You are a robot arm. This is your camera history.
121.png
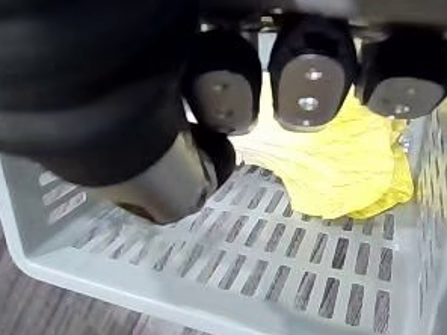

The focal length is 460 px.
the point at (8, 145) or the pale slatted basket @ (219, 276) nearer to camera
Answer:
point at (8, 145)
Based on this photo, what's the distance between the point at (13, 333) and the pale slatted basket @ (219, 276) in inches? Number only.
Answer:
32.1
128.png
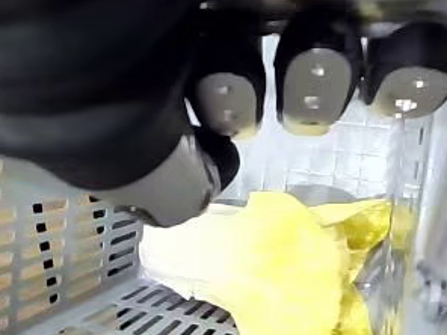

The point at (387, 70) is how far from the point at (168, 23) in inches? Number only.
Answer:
1.5
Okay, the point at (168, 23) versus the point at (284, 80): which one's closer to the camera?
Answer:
point at (168, 23)
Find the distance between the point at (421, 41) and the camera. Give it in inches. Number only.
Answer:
2.8
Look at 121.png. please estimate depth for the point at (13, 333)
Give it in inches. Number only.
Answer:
37.4
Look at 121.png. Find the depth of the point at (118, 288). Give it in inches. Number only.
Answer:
11.4
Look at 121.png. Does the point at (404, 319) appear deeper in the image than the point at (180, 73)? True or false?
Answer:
true
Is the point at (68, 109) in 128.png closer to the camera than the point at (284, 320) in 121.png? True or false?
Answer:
true
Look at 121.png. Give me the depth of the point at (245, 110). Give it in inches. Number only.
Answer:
3.8
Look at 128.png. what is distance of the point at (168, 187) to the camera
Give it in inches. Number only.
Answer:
3.5
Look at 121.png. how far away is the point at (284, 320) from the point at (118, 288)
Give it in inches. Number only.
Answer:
4.1
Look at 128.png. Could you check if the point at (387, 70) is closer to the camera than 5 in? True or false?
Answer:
true
